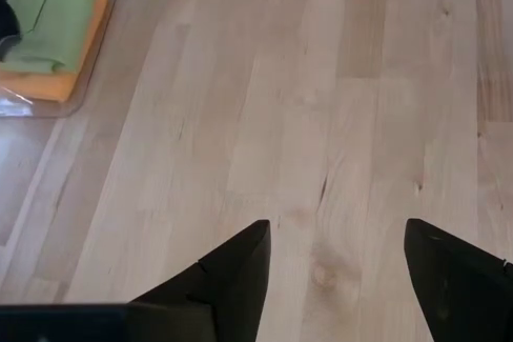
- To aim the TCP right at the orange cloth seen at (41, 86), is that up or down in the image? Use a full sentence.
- Judging by the wrist camera, the tool tip reaches alignment with the orange cloth by moving up.
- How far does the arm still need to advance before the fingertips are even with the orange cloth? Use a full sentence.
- Looking down the gripper's axis, the fingertips are behind the orange cloth by 30 centimeters.
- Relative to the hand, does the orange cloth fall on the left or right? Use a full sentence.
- In the photo, the orange cloth is found to the left of the gripper.
